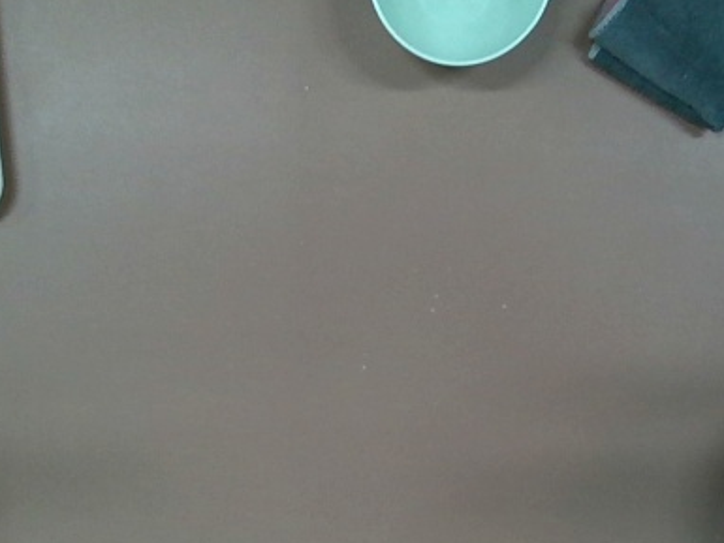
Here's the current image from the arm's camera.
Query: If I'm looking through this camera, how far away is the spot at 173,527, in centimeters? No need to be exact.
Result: 58 centimeters
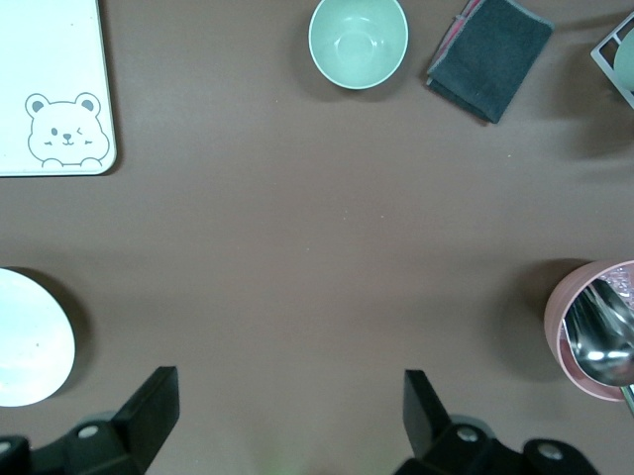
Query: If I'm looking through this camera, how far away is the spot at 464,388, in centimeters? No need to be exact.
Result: 61 centimeters
